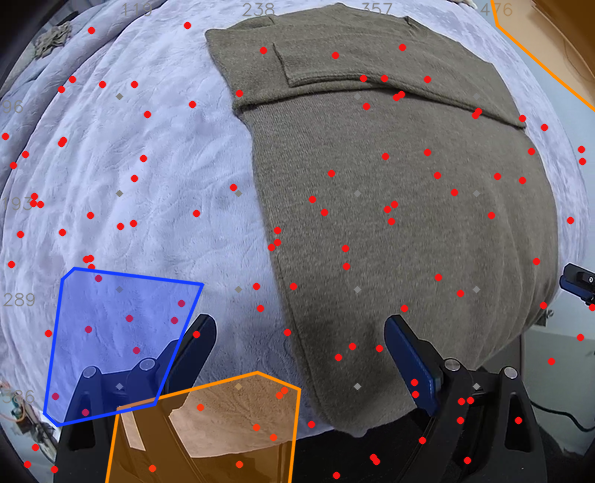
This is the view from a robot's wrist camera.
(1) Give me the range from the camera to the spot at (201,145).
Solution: That's 17.3 centimeters.
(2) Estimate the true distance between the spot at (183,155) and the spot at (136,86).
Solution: Somewhere around 17.9 centimeters.
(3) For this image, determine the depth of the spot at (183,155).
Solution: That's 17.2 centimeters.
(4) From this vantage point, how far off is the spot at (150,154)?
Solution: Maybe 17.6 centimeters.
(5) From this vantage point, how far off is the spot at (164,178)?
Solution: Maybe 16.9 centimeters.
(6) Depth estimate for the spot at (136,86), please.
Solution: Roughly 18.9 centimeters.
